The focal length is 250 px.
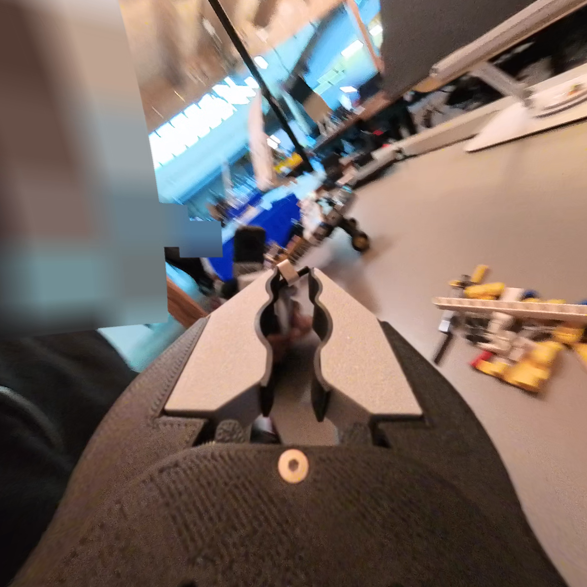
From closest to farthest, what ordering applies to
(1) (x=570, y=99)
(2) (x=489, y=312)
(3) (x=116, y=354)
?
(2) (x=489, y=312), (3) (x=116, y=354), (1) (x=570, y=99)

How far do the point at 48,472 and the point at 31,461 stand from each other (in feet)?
0.05

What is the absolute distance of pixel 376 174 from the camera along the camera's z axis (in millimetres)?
640

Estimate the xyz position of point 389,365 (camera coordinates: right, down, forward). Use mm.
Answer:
(29, 22, 76)

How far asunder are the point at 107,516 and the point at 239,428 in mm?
26

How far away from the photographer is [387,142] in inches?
107.77

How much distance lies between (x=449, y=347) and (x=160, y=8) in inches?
226.50

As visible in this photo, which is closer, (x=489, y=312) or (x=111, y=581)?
(x=111, y=581)

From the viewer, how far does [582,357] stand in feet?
0.47

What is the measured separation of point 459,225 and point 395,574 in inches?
13.66

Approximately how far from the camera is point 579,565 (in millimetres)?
97

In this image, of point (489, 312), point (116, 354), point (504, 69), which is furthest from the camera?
point (504, 69)

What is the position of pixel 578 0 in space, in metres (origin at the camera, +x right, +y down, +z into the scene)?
(0.287, -0.295, 0.249)

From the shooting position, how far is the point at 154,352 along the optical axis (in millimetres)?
3604

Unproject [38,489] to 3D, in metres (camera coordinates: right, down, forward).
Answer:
(-0.174, 0.134, 0.174)

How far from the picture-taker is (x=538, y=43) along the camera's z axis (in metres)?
1.38

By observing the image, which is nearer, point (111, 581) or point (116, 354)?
point (111, 581)

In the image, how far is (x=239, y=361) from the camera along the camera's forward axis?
0.08 metres

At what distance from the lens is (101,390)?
26.7cm

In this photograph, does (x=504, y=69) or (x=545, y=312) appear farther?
(x=504, y=69)

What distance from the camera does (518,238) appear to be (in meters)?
0.23

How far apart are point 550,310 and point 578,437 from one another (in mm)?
74

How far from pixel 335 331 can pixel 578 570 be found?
5.23 inches
